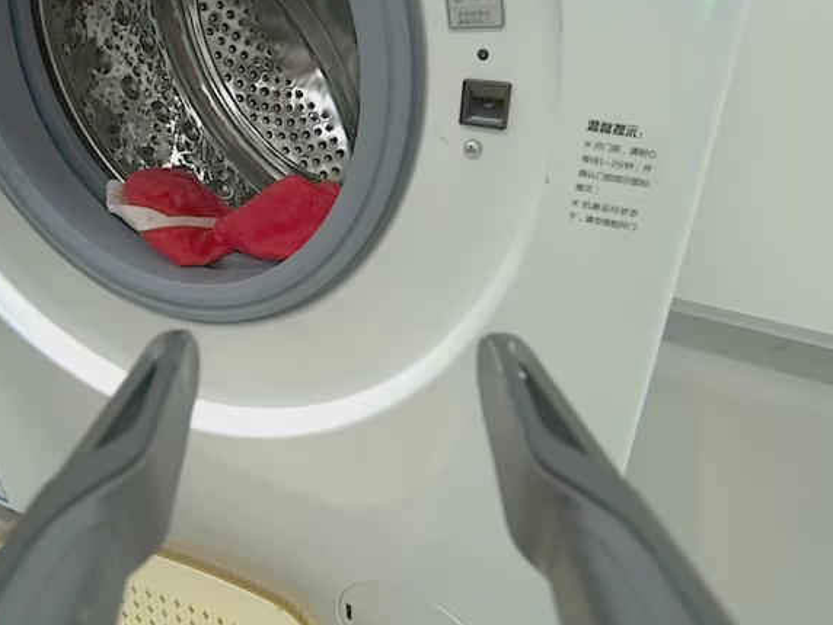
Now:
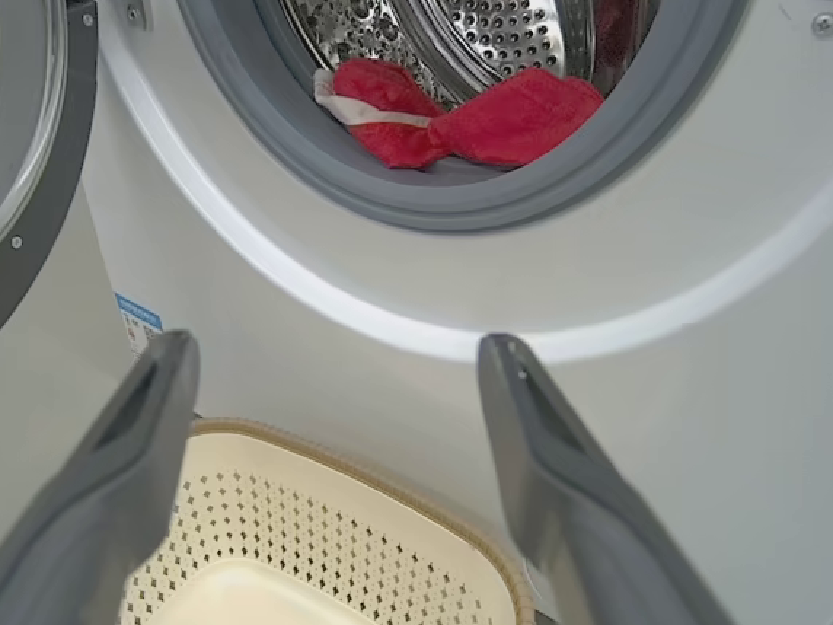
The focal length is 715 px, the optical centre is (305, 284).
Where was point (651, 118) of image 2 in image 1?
[366, 223]
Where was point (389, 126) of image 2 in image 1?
[177, 229]
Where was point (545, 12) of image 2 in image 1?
[329, 112]
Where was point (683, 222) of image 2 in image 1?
[406, 304]
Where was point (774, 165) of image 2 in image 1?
[459, 256]
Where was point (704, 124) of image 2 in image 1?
[406, 225]
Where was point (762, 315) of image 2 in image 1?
[470, 377]
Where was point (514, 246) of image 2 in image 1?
[285, 332]
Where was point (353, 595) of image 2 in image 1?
out of view
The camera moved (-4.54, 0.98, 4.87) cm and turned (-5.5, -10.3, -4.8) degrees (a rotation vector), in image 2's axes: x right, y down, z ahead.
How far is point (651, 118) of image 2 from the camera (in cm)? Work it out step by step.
In image 1: (366, 223)
Lens distortion: small
Corrected for the turn = (366, 223) rotated by (5.5, 10.3, 4.8) degrees = (509, 161)
Shift in x = 509 - 651 = -142 px
Pixels from centre = 509 - 305 = 204 px
Depth = (focal length * move right - pixels from centre * move ahead) / shift = (715 * (-4.54) - 204 * 4.87) / (-142) = (-3246.1 - 993.48) / (-142) = -4239.58 / (-142) = 29.9 cm
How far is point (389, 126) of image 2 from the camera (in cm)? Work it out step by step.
In image 1: (177, 229)
Lens distortion: small
Corrected for the turn = (177, 229) rotated by (5.5, 10.3, 4.8) degrees = (314, 155)
Shift in x = 314 - 389 = -75 px
Pixels from centre = 314 - 305 = 9 px
Depth = (focal length * move right - pixels from centre * move ahead) / shift = (715 * (-4.54) - 9 * 4.87) / (-75) = (-3246.1 - 43.83) / (-75) = -3289.93 / (-75) = 43.9 cm
